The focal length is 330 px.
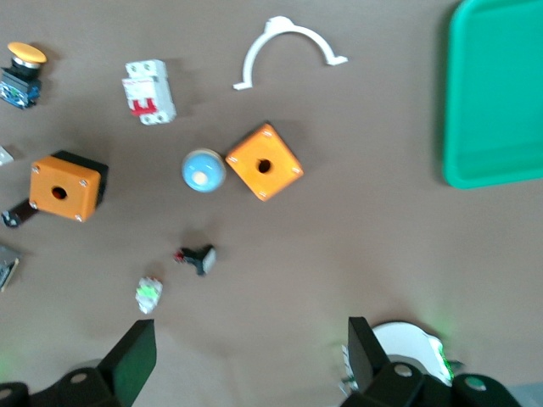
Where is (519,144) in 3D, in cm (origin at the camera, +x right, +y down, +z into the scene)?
(37.9, -9.3, 50.0)

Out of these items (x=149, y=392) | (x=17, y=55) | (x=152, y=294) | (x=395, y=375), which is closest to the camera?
(x=395, y=375)

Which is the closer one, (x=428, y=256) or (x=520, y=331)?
(x=428, y=256)

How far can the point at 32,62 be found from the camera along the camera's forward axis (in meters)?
0.423

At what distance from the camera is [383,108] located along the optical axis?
477 mm

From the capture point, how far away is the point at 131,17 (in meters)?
0.425

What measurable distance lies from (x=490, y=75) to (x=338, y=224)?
1.010 ft

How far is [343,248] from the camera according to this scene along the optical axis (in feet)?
1.915

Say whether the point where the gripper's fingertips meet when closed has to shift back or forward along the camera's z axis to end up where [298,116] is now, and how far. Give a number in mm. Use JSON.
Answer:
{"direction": "forward", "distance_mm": 318}

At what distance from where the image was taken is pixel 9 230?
566 millimetres

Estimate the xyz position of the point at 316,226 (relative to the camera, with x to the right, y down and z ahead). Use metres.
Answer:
(0.074, 0.038, 0.564)

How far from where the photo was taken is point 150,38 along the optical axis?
17.15 inches

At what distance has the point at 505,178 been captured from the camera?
0.495m

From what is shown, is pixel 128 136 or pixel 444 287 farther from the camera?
pixel 444 287

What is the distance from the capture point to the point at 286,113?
1.572 feet

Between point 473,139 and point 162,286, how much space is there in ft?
1.927

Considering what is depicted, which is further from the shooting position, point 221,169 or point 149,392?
point 149,392

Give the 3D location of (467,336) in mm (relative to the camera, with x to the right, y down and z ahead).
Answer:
(406, 275, 680)

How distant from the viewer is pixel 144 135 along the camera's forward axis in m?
0.494

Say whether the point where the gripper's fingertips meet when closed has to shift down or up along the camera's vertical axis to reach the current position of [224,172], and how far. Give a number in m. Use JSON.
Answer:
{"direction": "up", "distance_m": 0.108}

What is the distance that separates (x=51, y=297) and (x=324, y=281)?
1.735 ft

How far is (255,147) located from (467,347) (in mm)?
635

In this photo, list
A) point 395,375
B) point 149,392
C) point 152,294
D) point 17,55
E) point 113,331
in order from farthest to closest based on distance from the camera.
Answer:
1. point 149,392
2. point 113,331
3. point 152,294
4. point 17,55
5. point 395,375

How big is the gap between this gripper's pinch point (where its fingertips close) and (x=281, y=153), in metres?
0.305

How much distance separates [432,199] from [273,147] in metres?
0.291

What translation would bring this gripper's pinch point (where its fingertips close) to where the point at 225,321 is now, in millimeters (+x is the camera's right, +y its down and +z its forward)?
(-86, 176, 496)

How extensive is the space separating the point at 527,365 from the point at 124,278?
872 mm
